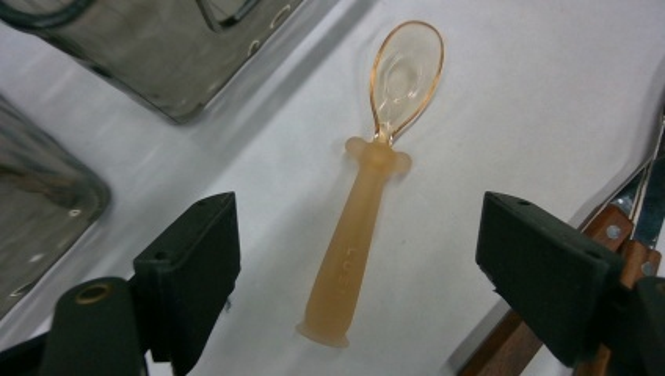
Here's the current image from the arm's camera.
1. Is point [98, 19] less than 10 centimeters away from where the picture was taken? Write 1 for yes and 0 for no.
1
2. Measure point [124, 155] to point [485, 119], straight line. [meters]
around 0.155 meters
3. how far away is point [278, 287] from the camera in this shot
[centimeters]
around 13.9 centimeters
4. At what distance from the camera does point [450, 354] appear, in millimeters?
around 141 millimeters
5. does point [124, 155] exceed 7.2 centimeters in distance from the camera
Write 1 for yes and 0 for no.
1
